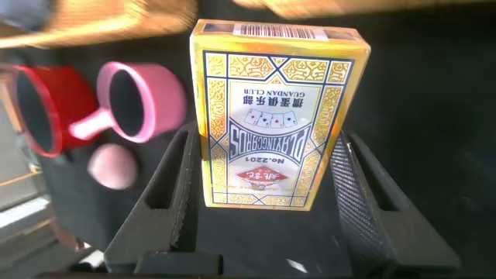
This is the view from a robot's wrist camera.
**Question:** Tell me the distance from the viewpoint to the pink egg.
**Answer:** 370 mm

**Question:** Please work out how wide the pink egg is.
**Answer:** 72 mm

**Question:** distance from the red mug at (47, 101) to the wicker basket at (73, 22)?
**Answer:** 126 mm

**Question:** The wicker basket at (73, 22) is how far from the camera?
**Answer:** 376 mm

